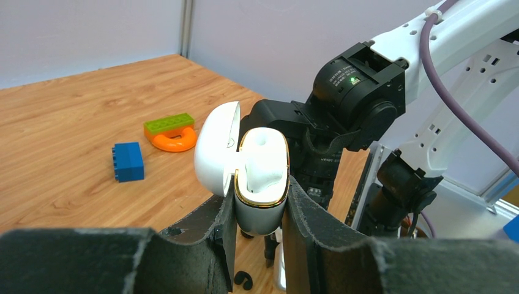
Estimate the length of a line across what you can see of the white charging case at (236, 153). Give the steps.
Actual size ≈ 4.7 cm
Opposite edges: (206, 119), (283, 206)
Apparent size = sqrt((283 - 206)^2 + (206 - 119)^2) = 116 px
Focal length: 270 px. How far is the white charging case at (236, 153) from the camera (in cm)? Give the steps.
Depth = focal length * actual size / apparent size = 270 * 4.7 / 116 = 10.9 cm
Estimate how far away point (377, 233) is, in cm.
47.5
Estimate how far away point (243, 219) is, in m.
0.107
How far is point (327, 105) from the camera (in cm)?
26.3
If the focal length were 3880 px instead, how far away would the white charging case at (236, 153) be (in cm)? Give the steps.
Depth = focal length * actual size / apparent size = 3880 * 4.7 / 116 = 157.2 cm
